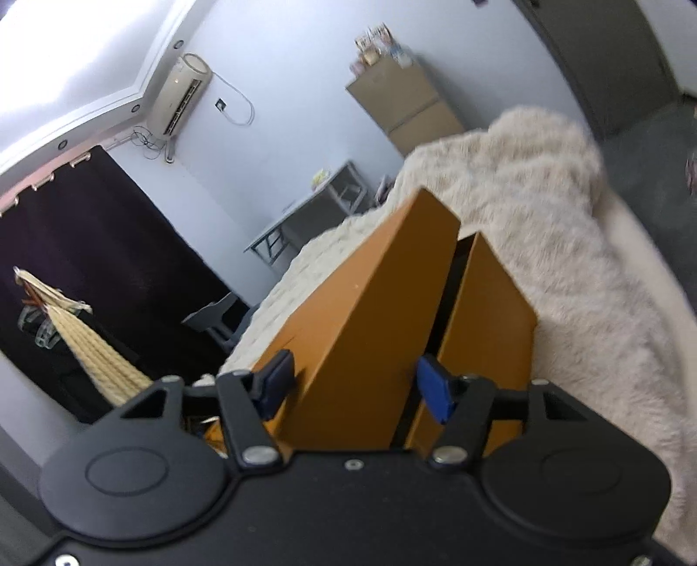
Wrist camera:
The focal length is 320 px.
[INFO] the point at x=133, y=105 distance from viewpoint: 1.99 m.
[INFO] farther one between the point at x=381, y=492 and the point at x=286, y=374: The point at x=286, y=374.
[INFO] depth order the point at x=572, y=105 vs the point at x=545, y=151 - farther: The point at x=572, y=105.
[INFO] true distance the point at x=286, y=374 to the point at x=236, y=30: 2.59 m.
